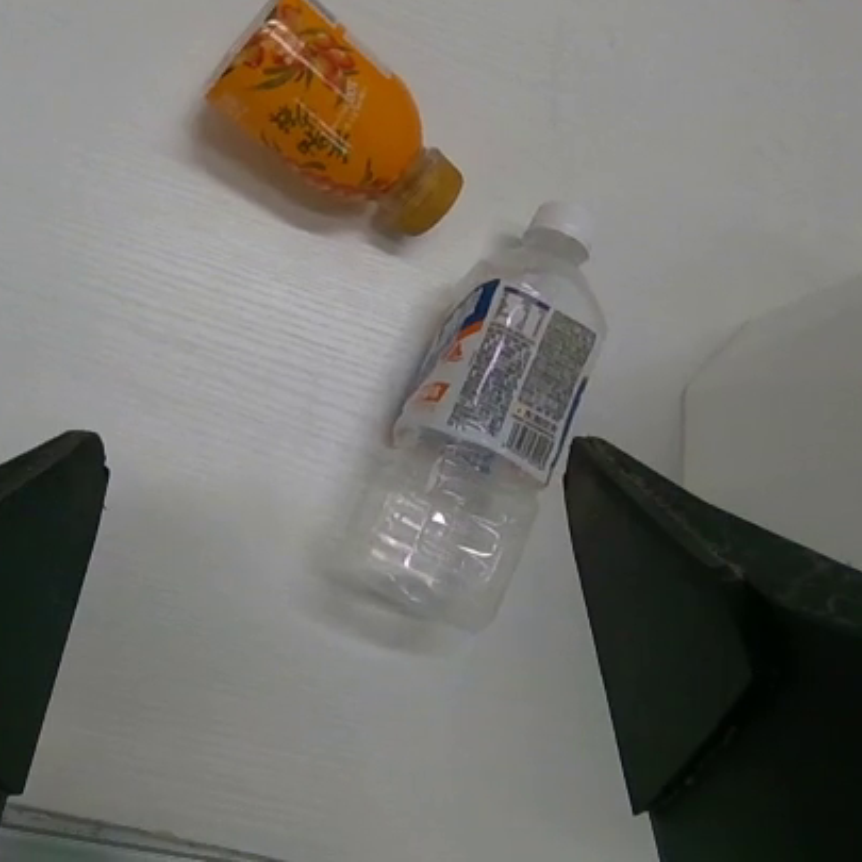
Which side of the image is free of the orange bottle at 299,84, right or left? right
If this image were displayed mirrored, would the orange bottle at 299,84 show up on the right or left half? right
